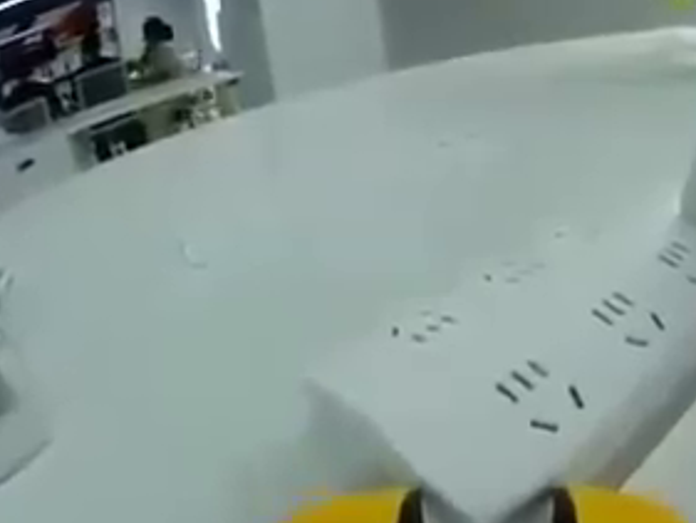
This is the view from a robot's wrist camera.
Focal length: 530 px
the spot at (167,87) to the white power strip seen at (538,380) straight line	2641 mm
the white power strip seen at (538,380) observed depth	125 mm
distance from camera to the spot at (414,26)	3220 mm
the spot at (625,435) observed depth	113 mm
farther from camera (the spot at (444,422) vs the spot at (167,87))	The spot at (167,87)
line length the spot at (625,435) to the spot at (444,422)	47 mm
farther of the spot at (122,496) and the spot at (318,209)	The spot at (318,209)
